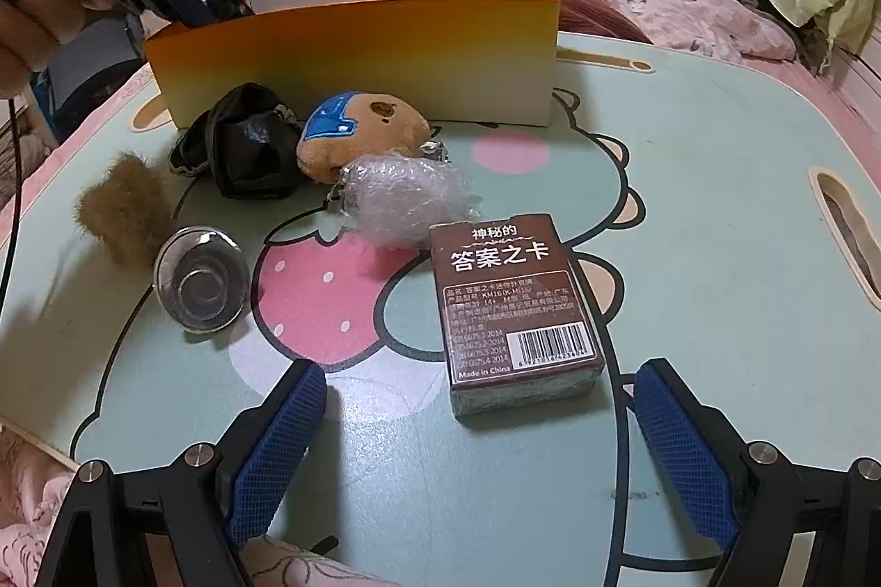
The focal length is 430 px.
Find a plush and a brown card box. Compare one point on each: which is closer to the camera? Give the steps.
Plush: at (358, 132), depth ≈ 15.4 cm
Brown card box: at (515, 313), depth ≈ 11.1 cm
Comparison: 11.1 < 15.4
Closer to the camera: brown card box
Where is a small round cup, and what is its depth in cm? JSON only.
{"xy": [202, 278], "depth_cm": 12.6}
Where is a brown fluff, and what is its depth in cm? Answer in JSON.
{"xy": [125, 219], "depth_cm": 12.5}
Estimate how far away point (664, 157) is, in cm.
19.1
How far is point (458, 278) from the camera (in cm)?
11.9
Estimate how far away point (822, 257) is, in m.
0.147
